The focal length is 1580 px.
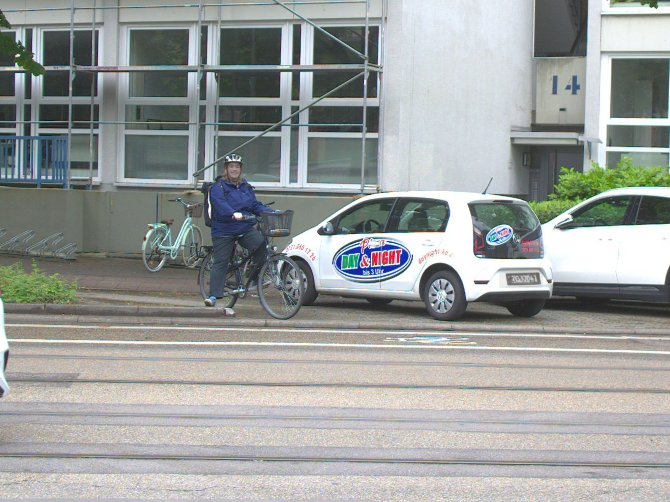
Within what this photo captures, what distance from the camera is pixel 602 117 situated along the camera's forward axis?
32.4 meters

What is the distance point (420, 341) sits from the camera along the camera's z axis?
15597 millimetres

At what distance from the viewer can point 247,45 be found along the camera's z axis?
32.9 metres

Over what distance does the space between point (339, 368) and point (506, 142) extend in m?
19.2

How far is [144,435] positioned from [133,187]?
19.6 m

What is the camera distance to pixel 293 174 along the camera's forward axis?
27506 millimetres

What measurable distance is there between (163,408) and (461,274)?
26.6ft

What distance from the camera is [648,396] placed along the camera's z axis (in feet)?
38.9

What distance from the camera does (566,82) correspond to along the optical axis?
33.5 meters

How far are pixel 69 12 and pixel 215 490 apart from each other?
2242 cm

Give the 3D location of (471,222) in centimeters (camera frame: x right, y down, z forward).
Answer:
(154, -33, 1793)

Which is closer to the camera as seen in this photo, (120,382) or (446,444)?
(446,444)

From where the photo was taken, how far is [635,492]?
817cm

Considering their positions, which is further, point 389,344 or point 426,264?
point 426,264

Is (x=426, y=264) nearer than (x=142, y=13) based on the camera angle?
Yes

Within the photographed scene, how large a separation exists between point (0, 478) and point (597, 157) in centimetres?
2543

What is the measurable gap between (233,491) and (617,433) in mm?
3045

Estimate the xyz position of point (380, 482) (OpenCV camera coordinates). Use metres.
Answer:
(0.24, 1.20, 8.25)

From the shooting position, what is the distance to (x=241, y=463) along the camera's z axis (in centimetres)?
865

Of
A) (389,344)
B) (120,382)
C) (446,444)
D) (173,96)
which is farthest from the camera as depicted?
(173,96)

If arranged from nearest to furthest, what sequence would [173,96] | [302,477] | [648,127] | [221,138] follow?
[302,477], [221,138], [173,96], [648,127]

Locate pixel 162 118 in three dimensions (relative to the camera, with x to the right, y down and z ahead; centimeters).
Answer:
(-326, -250, 2989)

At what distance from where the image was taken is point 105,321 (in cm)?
1691
